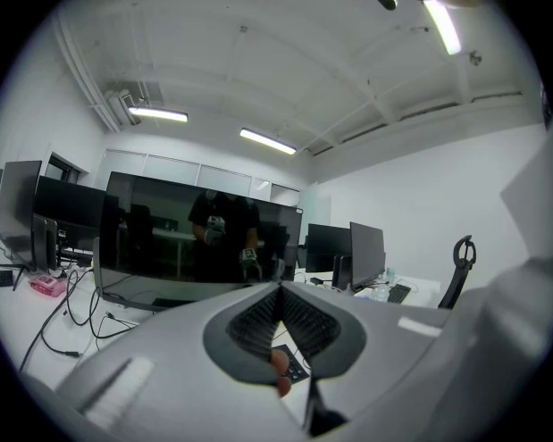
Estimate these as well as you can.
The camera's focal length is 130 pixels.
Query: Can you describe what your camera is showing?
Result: I see a white-walled office with several dark monitors on white desks, loose cables, a black chair on the right, ceiling lights above, and my gripper in the foreground.
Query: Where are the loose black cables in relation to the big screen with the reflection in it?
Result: On the white desk, to its left
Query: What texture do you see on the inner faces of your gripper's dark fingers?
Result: The inner faces have a ridged texture of fine lines.
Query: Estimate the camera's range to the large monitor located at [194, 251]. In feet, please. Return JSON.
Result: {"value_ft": 1.0}
